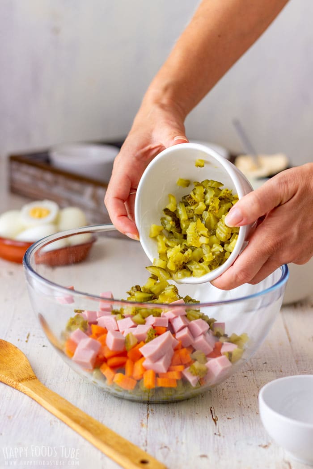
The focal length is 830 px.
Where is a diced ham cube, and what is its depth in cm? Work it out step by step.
Pixel: (158, 346)
Endpoints: (143, 356), (173, 337)
Span in the image = sqrt((173 - 143)^2 + (356 - 337)^2) = 36 px
Actual span: about 3.0 cm
Distance = focal length * actual span / span in the image = 830 * 3.0 / 36 = 69.2 cm
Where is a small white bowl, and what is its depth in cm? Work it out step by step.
Pixel: (167, 185)
Endpoints: (177, 282), (191, 143)
Span in the image = sqrt((191 - 177)^2 + (282 - 143)^2) = 140 px
Actual span: about 14.1 cm
Distance = focal length * actual span / span in the image = 830 * 14.1 / 140 = 83.6 cm
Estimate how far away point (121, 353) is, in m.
0.729
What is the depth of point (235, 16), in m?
1.023
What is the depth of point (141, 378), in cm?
72.3
